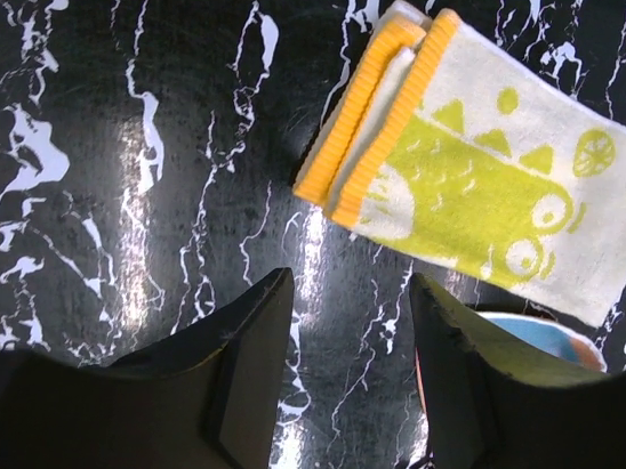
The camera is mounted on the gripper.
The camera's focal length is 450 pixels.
- How far forward must the end effector still travel before its fingertips draw even with the towel at column 488, row 177, in inches?
- It's 4.6 in.
- How far to the left or right of where the gripper is pointing is the towel at column 488, row 177, in inches?
- Roughly 3.2 in right.
